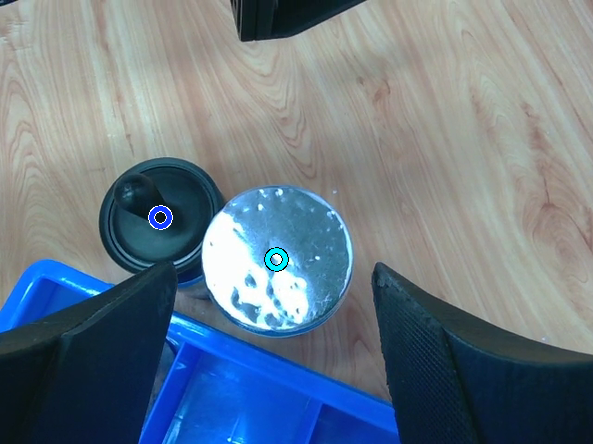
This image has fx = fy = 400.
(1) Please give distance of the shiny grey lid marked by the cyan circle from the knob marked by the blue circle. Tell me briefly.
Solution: roughly 67mm
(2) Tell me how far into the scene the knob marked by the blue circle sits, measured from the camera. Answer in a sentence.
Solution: I'd estimate 183mm.
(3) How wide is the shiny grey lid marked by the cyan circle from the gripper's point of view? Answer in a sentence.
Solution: It measures about 55mm.
